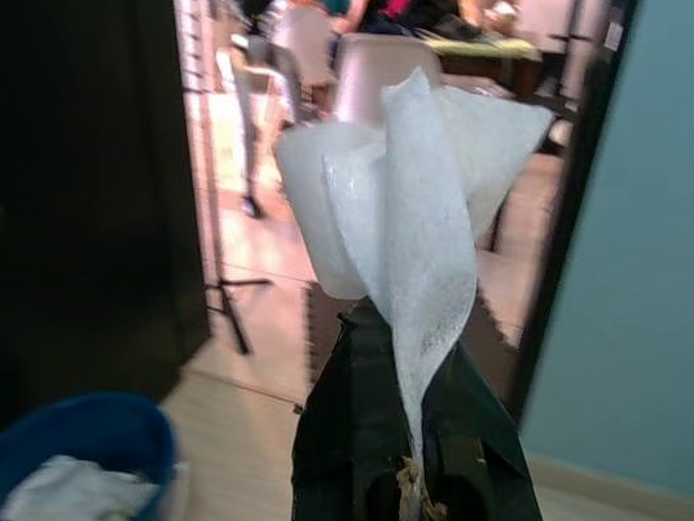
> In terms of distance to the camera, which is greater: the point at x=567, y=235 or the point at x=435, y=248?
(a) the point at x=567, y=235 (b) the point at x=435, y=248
(a) the point at x=567, y=235
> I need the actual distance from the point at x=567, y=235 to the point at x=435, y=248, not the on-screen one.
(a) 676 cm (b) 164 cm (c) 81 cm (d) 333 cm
(c) 81 cm
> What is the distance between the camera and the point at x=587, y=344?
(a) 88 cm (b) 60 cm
(a) 88 cm
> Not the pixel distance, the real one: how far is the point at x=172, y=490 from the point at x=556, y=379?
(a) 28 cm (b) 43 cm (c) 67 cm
(c) 67 cm
